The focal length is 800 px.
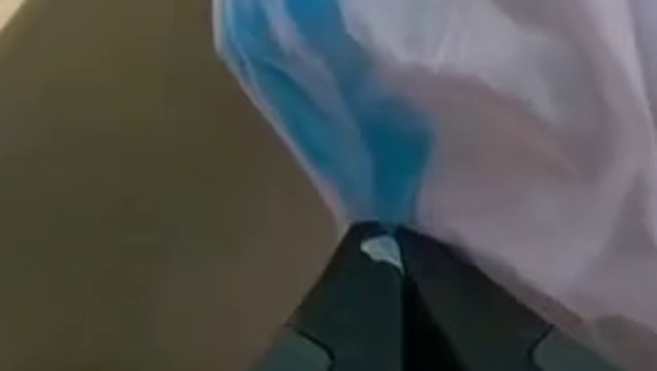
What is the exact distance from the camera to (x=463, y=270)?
0.293 ft

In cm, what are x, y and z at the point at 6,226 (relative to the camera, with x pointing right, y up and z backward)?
(-9.0, -1.1, -22.4)

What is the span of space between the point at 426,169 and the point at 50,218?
130mm

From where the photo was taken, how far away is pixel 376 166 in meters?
0.107

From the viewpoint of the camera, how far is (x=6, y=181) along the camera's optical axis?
22.6cm

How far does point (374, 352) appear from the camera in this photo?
0.070 m

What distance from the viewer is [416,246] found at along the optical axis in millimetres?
97

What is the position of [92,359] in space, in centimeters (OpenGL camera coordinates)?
(-5.6, -4.1, -19.4)

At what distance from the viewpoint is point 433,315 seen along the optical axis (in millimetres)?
79

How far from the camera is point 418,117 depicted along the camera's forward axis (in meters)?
0.104

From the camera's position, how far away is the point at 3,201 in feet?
0.742

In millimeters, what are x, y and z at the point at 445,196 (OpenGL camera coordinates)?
(16, -1, -108)

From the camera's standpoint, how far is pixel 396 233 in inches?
3.95
